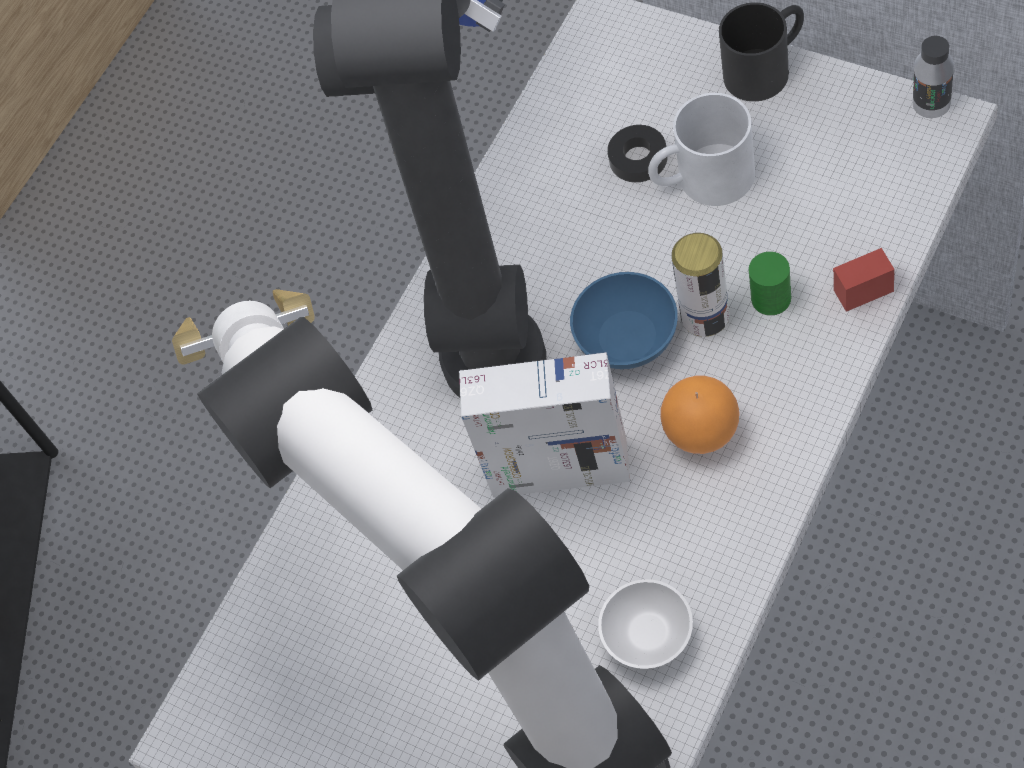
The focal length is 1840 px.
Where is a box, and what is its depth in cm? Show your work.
Position in the image: (545, 424)
Edge pixels: (469, 435), (620, 416)
Span in pixels = √((620 − 469)² + (435 − 416)²) = 152 px
Physical span ≈ 15.1 cm
Depth = focal length × physical span ÷ span in pixels = 1840 × 15.1 ÷ 152 = 182.8 cm
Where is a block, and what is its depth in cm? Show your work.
Position in the image: (863, 279)
Edge pixels: (835, 291), (893, 267)
Span in pixels = √((893 − 835)² + (291 − 267)²) = 63 px
Physical span ≈ 6.6 cm
Depth = focal length × physical span ÷ span in pixels = 1840 × 6.6 ÷ 63 = 192.8 cm
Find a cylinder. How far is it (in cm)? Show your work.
Position in the image: (770, 283)
Edge pixels: (768, 251), (772, 315)
Span in pixels = √((772 − 768)² + (315 − 251)²) = 64 px
Physical span ≈ 7.2 cm
Depth = focal length × physical span ÷ span in pixels = 1840 × 7.2 ÷ 64 = 207.0 cm
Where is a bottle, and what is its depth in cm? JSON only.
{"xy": [933, 78], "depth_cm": 203.4}
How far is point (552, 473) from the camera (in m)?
1.911
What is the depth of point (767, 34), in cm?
214.7
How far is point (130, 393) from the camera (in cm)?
299.1
